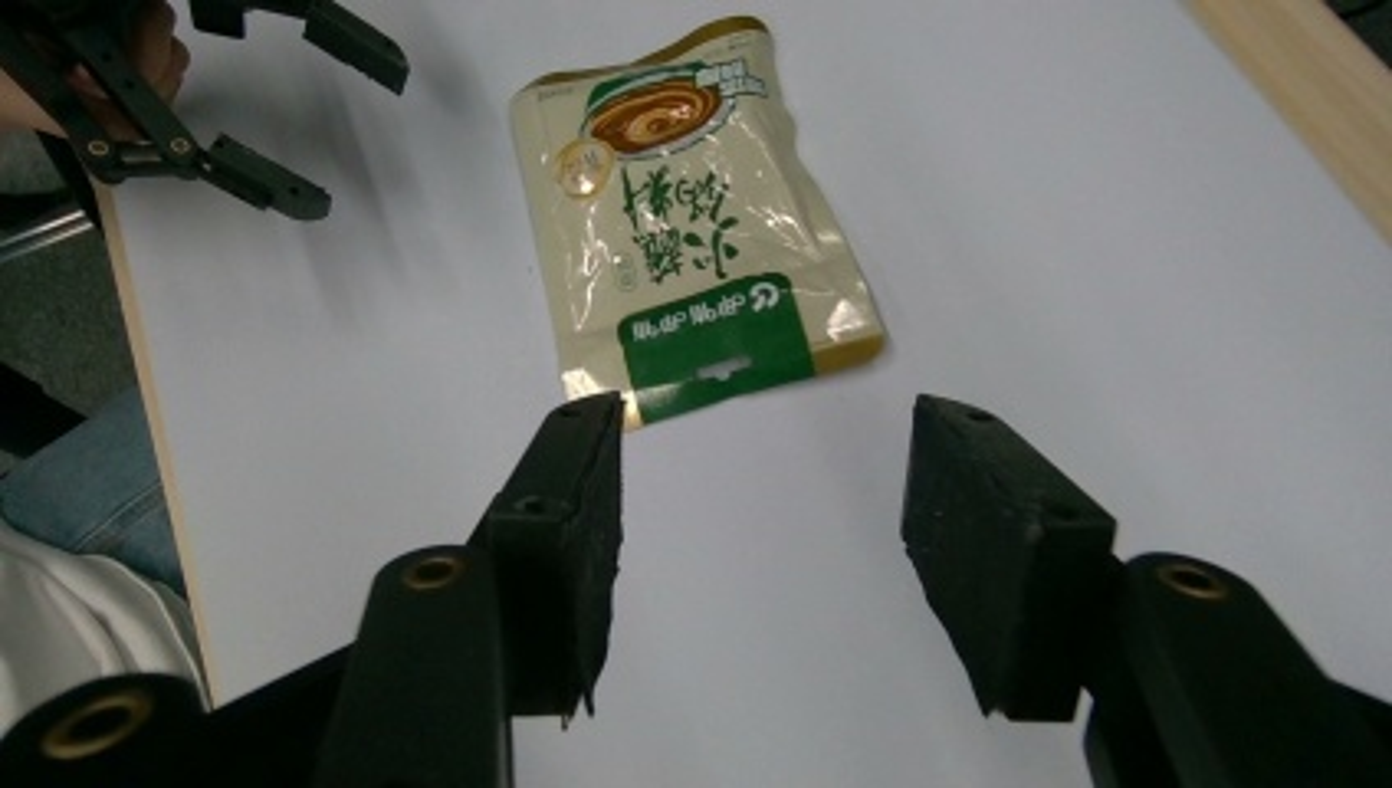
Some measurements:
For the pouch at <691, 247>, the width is 0.127 metres.
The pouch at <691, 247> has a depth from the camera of 0.306 metres.
